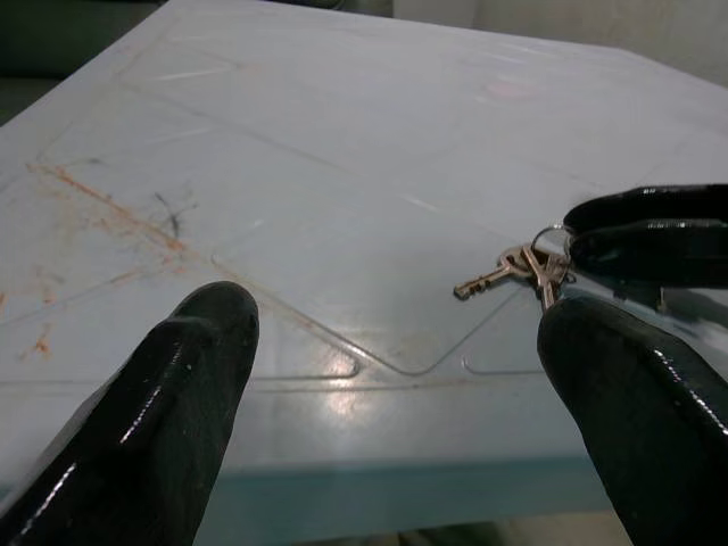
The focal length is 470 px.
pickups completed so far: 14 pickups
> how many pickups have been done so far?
14 pickups have been done so far.
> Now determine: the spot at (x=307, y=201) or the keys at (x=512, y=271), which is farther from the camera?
It would be the spot at (x=307, y=201).
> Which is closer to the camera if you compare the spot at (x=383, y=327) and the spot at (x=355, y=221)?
The spot at (x=383, y=327) is in front.
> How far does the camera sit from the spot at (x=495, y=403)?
Around 6.3 in.
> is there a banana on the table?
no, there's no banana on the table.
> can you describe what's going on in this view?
black gripper fingers are reaching over a pale, scuffed table, and a small bunch of keys on a ring is by the fingers on the right. the tabletop has molded grooves and some orange stains on the left side.
